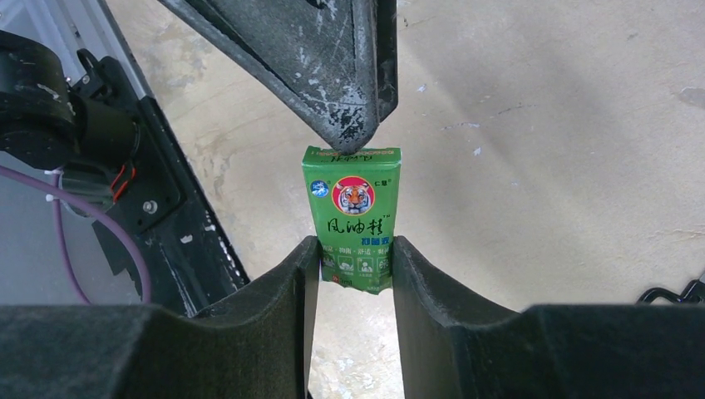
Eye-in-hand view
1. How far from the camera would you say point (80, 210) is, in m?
0.398 m.
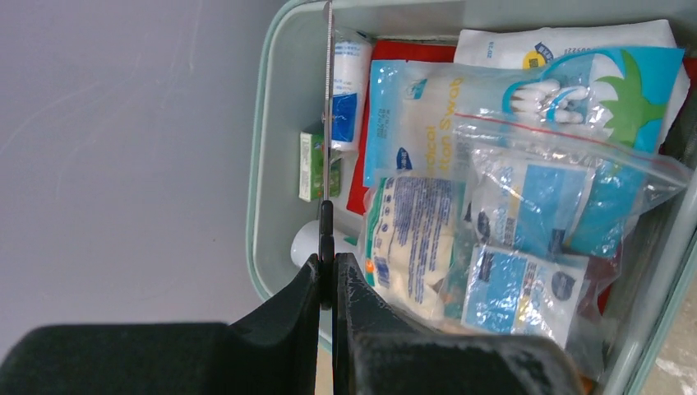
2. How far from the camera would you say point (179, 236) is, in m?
0.291 m.
